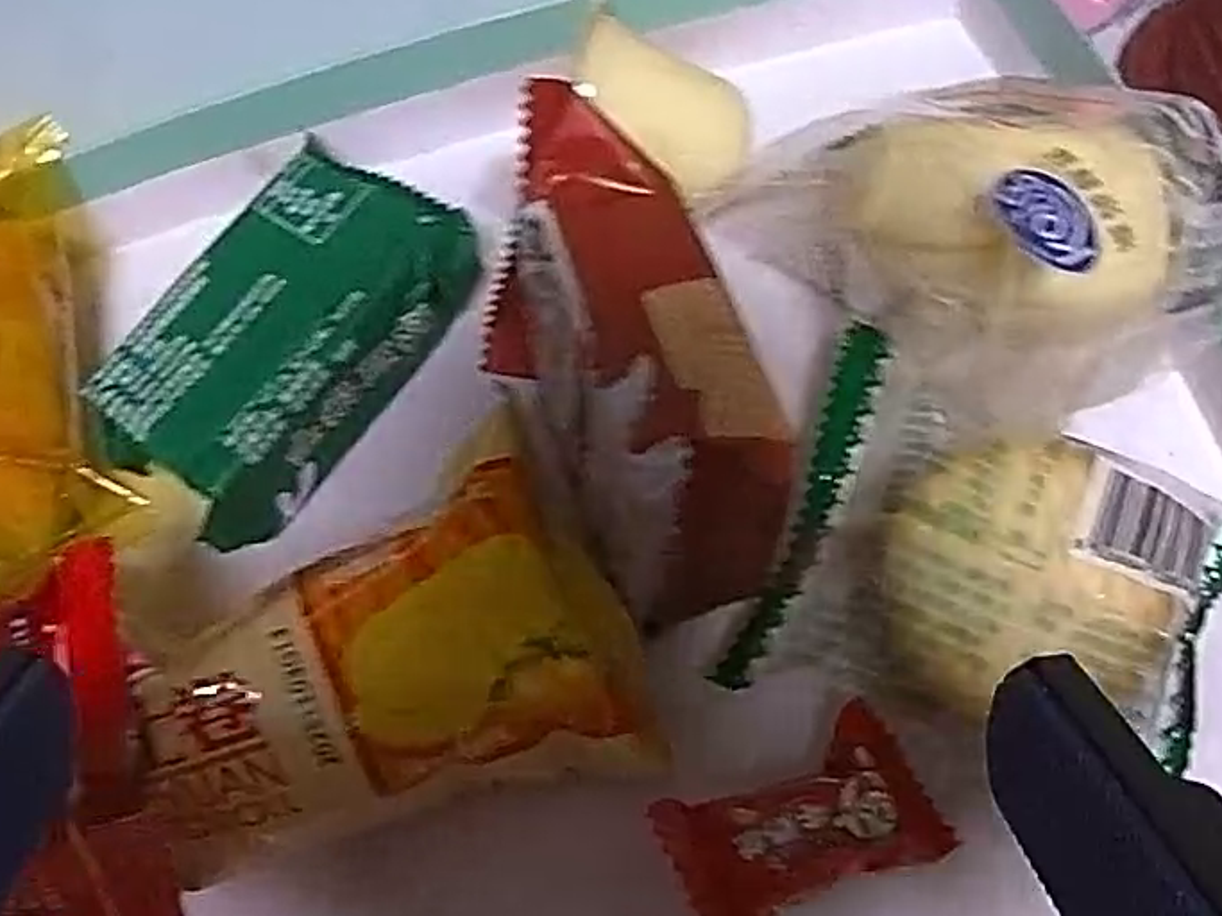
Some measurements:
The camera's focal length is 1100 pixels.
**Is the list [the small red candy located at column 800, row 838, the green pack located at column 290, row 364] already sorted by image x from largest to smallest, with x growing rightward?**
yes

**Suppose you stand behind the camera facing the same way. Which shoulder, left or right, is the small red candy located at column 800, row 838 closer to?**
right

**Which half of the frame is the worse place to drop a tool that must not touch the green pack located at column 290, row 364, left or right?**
left

